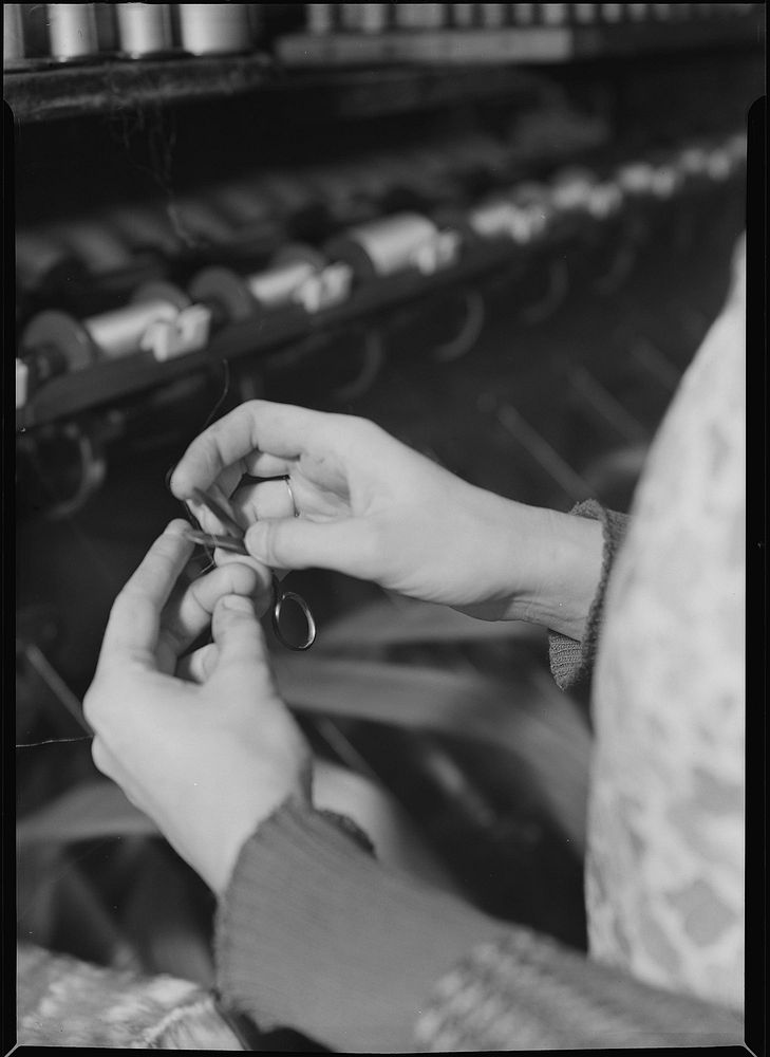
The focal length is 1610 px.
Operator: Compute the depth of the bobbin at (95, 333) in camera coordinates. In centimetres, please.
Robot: 122.9
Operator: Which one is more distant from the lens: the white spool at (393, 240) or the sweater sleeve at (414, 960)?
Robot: white spool
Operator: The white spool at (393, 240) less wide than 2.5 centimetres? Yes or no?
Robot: No.
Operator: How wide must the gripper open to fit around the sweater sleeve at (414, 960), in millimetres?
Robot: 108
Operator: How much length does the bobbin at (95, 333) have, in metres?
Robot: 0.133
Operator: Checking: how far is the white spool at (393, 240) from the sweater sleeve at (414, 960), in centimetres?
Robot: 64.7
